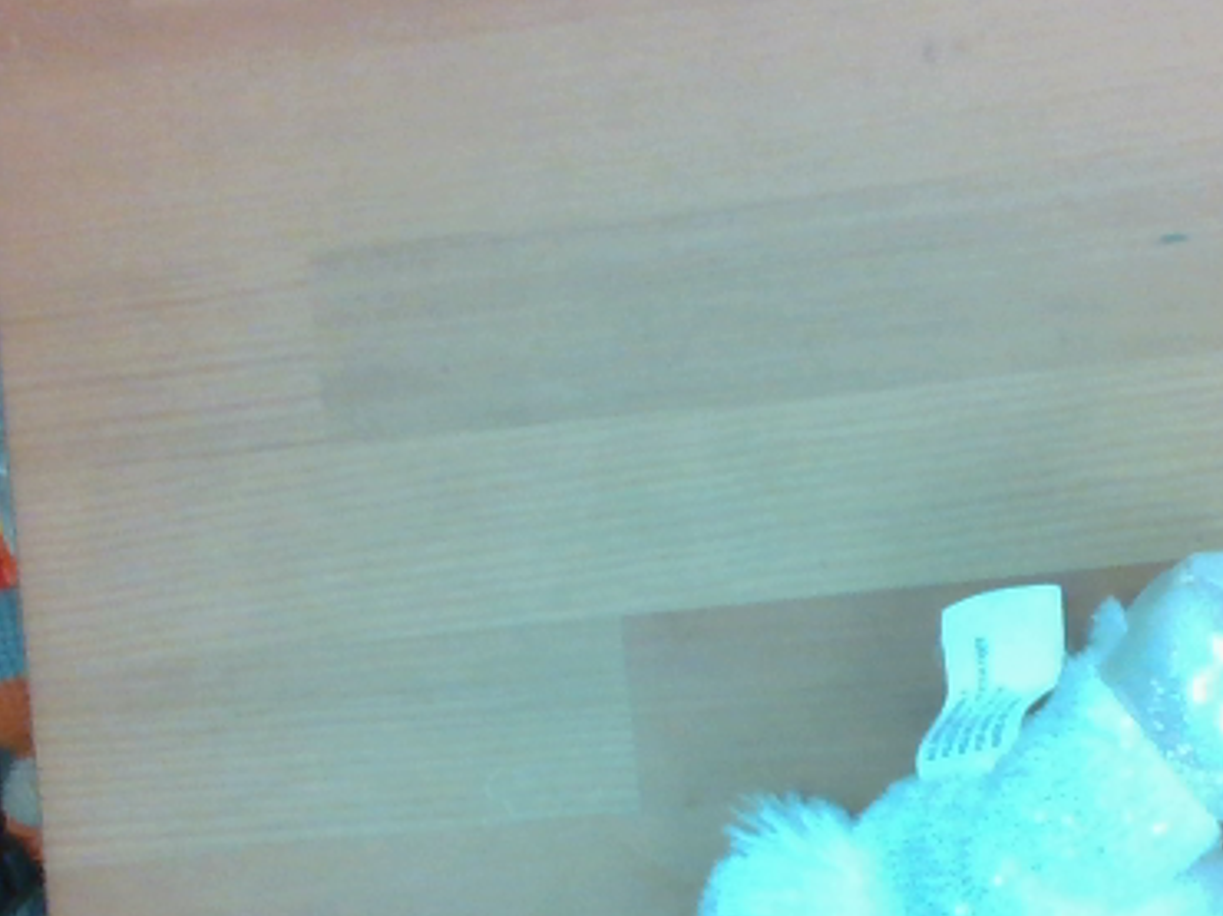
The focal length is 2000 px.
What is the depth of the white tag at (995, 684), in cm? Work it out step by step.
Real size ~ 3.8 cm
Opposite edges: (981, 765), (1012, 589)
Size in the image = sqrt((1012 - 981)**2 + (765 - 589)**2) = 179 px
Distance from the camera = focal length * real size / size in the image = 2000 * 3.8 / 179 = 42.5 cm
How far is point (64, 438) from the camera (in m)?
0.457
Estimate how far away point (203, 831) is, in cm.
45.4
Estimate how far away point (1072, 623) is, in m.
0.444
